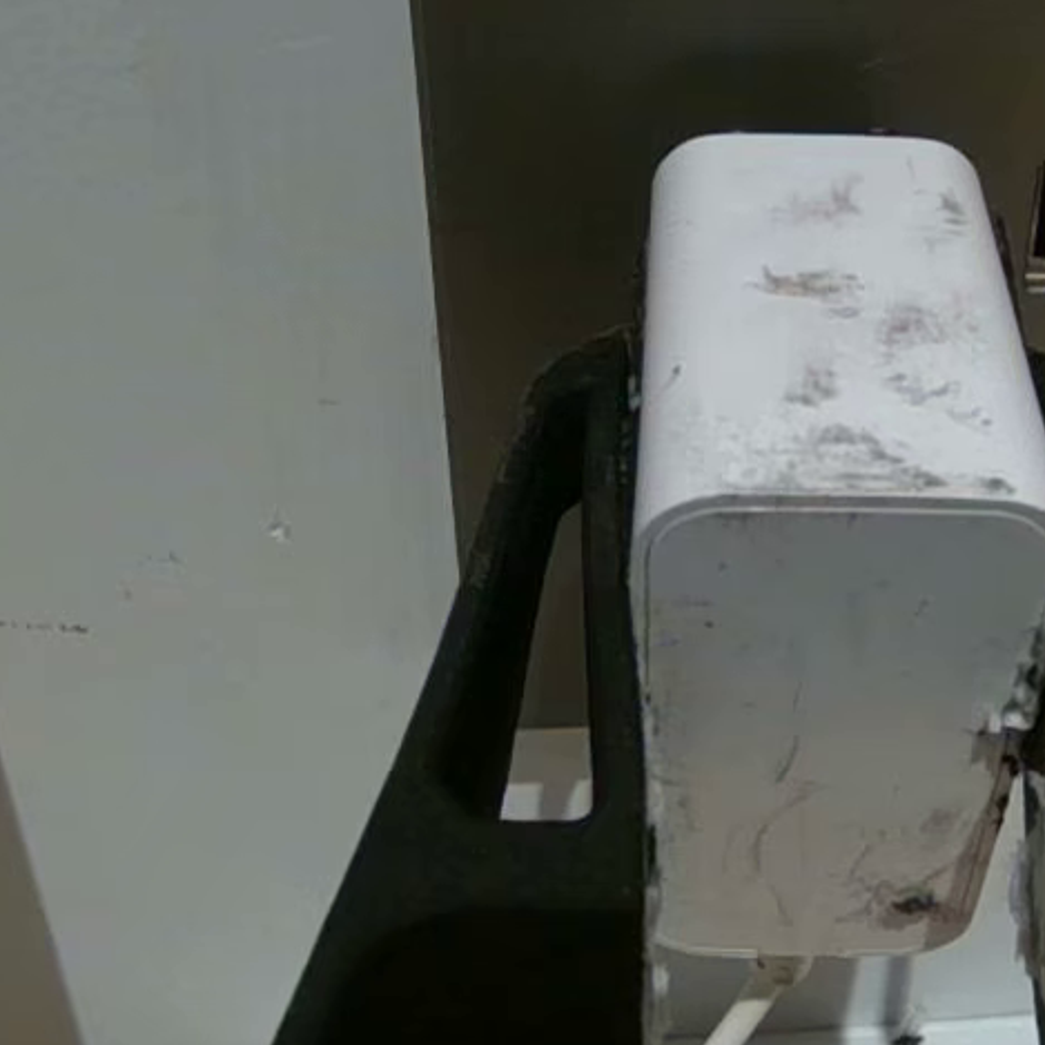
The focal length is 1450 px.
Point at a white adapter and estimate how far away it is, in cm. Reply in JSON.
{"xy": [858, 551], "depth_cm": 8.5}
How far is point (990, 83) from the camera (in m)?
0.12
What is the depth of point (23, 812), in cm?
17.8
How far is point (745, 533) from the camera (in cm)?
8.4
